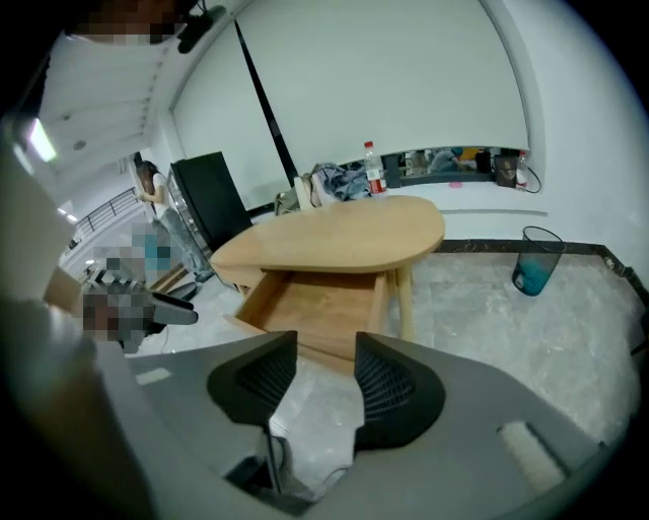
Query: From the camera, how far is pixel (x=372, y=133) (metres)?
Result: about 0.779 metres
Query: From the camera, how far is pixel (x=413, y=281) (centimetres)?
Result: about 74.1 centimetres
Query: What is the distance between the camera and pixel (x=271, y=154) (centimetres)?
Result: about 109.6 centimetres
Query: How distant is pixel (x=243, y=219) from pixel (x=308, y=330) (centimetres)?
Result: about 106.0 centimetres
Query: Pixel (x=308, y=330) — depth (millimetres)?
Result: about 303 millimetres
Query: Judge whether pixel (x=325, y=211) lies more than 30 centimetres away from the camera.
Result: yes
